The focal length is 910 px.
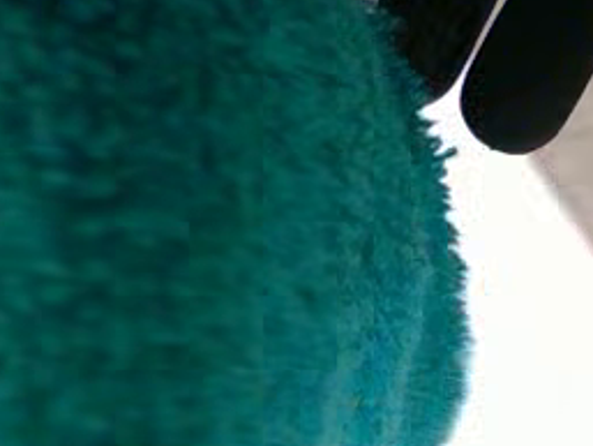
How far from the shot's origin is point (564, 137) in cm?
68.2

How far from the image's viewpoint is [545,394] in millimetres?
367

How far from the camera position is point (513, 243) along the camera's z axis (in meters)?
0.486

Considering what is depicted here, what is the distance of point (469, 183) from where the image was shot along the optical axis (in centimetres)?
50.1

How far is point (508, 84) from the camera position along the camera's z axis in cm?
13.8

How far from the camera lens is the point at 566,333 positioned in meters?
0.447

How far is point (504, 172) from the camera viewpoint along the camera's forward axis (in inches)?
23.31
